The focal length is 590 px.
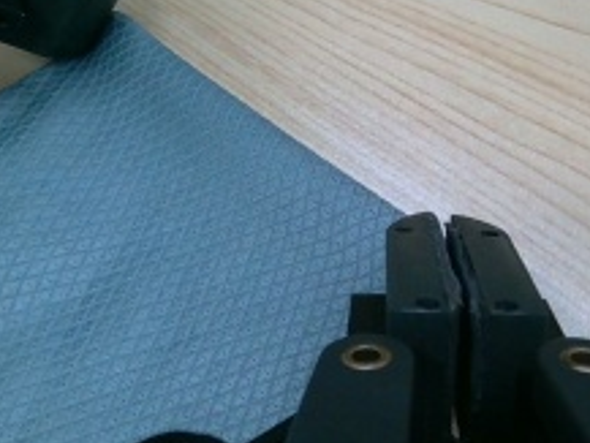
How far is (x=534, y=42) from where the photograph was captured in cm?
14.1

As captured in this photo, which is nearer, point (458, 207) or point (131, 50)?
point (458, 207)

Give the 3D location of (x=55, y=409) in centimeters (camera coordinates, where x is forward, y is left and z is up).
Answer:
(11.5, 4.3, -3.5)

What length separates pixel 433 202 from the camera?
0.404 feet

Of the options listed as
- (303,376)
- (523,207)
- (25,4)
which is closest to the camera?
(303,376)

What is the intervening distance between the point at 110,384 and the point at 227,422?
27 mm

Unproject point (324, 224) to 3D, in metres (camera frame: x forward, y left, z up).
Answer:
(0.112, -0.006, -0.001)

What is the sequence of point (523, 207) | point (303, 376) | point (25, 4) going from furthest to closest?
point (25, 4), point (523, 207), point (303, 376)

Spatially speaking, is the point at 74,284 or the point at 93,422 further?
the point at 74,284

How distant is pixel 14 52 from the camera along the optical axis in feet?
0.556

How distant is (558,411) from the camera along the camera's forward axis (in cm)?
5.9

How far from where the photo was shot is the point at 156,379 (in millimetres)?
106

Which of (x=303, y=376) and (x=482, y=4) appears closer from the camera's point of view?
(x=303, y=376)

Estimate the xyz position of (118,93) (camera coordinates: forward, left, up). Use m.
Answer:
(0.152, 0.041, 0.031)

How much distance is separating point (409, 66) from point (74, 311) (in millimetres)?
93

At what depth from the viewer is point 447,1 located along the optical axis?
6.04 inches

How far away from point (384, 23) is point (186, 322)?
9.0 cm

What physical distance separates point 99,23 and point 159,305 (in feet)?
0.242

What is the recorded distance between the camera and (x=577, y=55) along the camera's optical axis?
13.7 cm

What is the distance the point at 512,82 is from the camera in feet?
0.446

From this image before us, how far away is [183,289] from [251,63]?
0.204ft

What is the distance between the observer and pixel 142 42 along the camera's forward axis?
0.156 metres

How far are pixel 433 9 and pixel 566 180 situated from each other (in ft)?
0.200
